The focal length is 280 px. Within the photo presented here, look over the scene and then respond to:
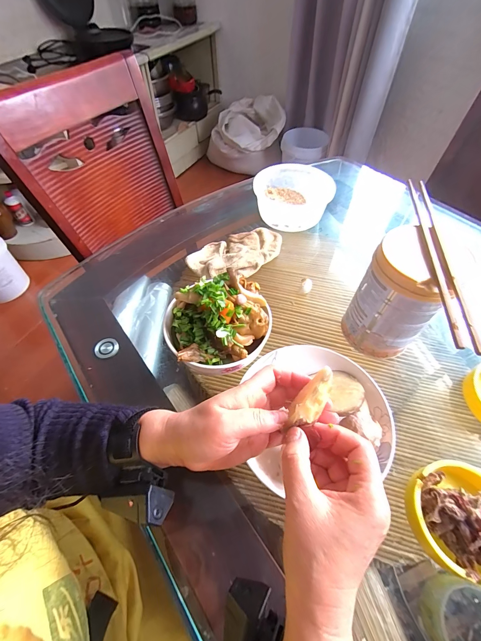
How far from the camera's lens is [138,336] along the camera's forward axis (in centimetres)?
52.1

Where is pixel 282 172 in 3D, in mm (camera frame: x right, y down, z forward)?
(90, -316, 599)

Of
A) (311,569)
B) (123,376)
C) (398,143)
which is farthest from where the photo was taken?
(398,143)

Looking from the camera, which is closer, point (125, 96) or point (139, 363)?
point (139, 363)

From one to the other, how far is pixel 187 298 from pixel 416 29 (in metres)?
1.677

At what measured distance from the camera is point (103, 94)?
2.108 feet

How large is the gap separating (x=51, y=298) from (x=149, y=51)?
1.736 meters

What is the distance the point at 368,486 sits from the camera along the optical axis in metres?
0.200

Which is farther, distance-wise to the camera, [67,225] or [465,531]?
[67,225]

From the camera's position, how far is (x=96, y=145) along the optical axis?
0.686m

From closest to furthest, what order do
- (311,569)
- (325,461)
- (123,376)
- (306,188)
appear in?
1. (311,569)
2. (325,461)
3. (123,376)
4. (306,188)

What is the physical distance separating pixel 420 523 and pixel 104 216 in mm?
854

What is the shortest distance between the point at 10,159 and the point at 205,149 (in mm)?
1890

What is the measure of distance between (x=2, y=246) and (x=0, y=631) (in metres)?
1.558

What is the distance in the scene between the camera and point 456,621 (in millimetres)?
345

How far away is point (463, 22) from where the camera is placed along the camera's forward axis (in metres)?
1.116

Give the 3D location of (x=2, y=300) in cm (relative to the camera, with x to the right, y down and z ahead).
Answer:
(-118.6, -9.8, 140.5)

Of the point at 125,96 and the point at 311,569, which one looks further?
the point at 125,96

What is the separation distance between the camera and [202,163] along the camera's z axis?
2151mm

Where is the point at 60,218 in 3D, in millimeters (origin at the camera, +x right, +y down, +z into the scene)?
(-401, -227, 626)

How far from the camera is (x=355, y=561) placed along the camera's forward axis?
184 millimetres

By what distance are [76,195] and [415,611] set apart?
0.949 m

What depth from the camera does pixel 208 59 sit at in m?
1.883
